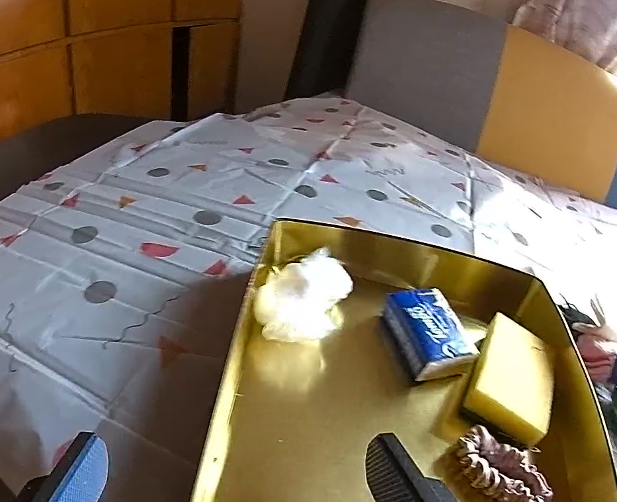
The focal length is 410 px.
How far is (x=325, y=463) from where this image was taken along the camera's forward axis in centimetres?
22.7

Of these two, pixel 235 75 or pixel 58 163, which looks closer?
pixel 58 163

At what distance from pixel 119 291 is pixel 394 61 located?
95.4 centimetres

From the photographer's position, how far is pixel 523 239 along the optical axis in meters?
0.575

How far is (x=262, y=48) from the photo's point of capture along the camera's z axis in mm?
1382

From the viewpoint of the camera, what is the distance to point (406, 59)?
3.214 ft

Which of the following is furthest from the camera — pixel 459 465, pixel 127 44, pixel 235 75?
pixel 235 75

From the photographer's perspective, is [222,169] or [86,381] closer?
[86,381]

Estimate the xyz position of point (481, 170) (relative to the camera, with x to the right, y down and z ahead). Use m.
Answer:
(0.319, -0.156, 0.693)

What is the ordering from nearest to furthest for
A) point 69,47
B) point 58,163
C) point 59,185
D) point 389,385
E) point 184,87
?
point 389,385, point 59,185, point 58,163, point 69,47, point 184,87

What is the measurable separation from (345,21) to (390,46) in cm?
17.1

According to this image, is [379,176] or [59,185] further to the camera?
[379,176]

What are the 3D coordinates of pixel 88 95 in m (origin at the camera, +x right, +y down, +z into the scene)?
(-0.508, -0.404, 0.838)

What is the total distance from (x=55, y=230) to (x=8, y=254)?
6.0cm

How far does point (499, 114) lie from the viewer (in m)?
0.926

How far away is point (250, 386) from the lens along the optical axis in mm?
265

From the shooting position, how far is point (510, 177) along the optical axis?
0.877m

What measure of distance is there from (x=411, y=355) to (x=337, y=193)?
0.283 m

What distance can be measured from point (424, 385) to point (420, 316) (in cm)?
5.3

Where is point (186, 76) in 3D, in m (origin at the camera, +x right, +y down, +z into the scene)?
(-0.346, -0.549, 1.131)

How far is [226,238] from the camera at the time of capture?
0.409 meters

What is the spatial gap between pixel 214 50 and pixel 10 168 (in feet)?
3.003

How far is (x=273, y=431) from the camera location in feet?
0.787
